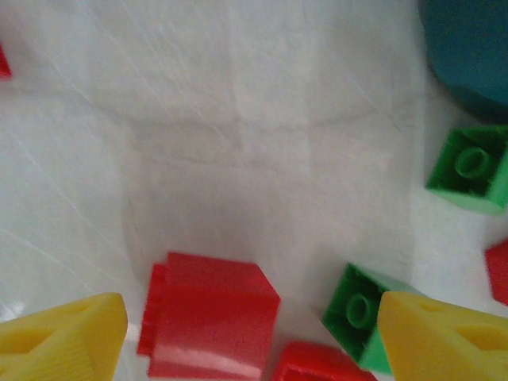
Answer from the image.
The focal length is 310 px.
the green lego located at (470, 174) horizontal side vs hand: right
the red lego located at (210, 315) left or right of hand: left
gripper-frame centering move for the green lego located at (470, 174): right: 9.4 centimetres / up: 2.1 centimetres
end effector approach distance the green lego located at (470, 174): 5.3 centimetres
